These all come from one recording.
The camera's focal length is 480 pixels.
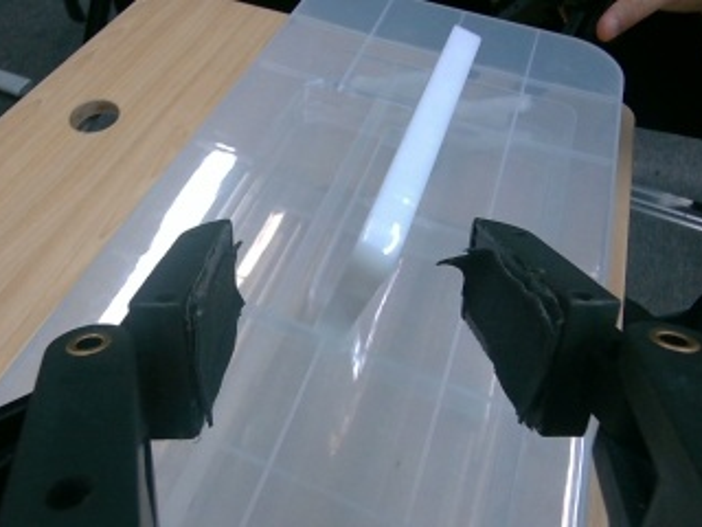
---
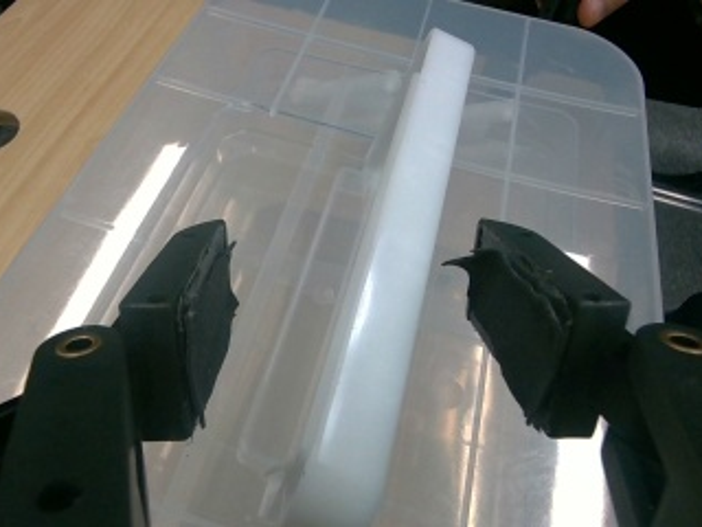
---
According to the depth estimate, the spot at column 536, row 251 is 96 mm from the camera.
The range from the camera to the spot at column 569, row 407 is 83 mm.
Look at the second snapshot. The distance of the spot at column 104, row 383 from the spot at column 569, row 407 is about 74 mm.
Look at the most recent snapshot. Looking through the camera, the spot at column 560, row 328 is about 79 mm away.
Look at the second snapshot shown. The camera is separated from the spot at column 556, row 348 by 80 mm.
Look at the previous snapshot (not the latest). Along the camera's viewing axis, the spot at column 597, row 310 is 78 mm out.
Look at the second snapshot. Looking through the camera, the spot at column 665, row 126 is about 1404 mm away.
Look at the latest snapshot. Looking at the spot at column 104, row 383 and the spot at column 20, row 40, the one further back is the spot at column 20, row 40.
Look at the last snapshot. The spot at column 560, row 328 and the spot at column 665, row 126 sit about 1626 mm from each other.
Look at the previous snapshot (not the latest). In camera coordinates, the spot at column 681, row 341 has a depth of 74 mm.
